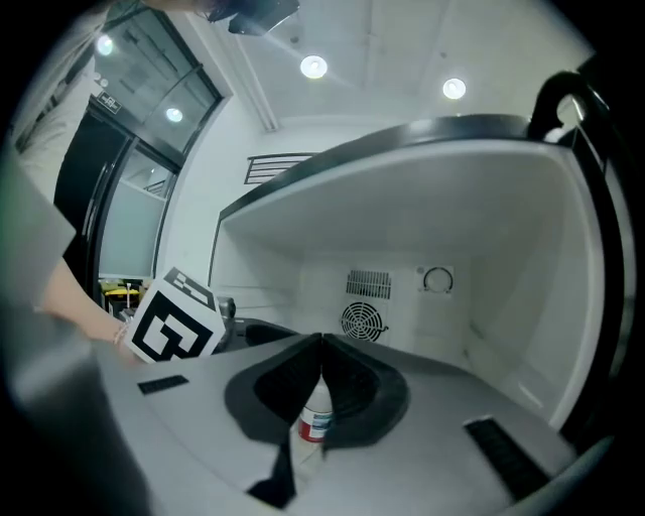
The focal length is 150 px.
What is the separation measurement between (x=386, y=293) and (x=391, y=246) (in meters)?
0.087

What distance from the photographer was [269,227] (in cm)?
20.6

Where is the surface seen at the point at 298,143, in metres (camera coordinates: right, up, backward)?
(-0.624, 2.776, -3.065)

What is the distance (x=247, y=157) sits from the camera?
2991mm

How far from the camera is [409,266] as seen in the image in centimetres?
23.7

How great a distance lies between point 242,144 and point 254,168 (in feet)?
2.100

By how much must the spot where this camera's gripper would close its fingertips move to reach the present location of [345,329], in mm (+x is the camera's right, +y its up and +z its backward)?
(47, -84, -178)

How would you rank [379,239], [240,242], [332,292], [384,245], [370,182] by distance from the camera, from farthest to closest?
[332,292], [240,242], [384,245], [379,239], [370,182]

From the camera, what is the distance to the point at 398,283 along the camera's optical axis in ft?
0.801

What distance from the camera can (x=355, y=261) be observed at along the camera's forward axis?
29.9 cm

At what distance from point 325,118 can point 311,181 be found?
14.891 feet

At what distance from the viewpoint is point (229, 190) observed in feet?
8.882

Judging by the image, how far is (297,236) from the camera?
23.7 centimetres

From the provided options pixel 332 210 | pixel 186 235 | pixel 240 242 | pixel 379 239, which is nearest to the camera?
pixel 332 210

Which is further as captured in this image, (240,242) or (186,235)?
(186,235)

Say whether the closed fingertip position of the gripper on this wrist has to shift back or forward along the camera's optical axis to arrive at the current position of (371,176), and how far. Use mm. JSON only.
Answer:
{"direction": "back", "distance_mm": 22}

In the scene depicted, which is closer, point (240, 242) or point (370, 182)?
point (370, 182)

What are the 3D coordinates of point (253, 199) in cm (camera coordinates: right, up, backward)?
(-8.1, 7.0, -15.6)

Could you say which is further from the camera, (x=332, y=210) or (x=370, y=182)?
(x=332, y=210)

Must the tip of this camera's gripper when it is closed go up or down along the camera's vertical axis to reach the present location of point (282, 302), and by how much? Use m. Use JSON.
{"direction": "down", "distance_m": 0.046}

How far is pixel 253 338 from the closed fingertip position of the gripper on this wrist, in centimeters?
11.5

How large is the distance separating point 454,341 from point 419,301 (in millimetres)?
83

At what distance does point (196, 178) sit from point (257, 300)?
114.57 inches

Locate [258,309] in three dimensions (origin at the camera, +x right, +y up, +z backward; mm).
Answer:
(-137, -102, -289)

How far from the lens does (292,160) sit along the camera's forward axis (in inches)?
117.78

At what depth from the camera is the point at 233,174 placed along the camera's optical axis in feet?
8.861

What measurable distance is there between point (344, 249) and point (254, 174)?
371.7cm
